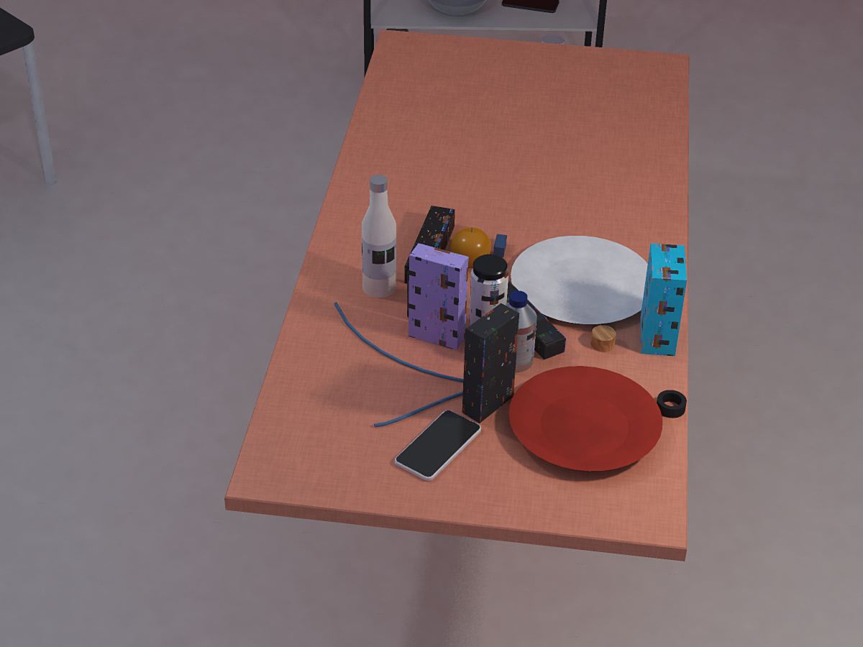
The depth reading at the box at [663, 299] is 248 cm.
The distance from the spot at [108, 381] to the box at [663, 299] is 152 cm.
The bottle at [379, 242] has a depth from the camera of 258 cm.
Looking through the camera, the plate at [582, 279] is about 271 cm away.
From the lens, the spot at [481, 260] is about 252 cm away.
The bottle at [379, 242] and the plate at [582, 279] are 39 cm apart.
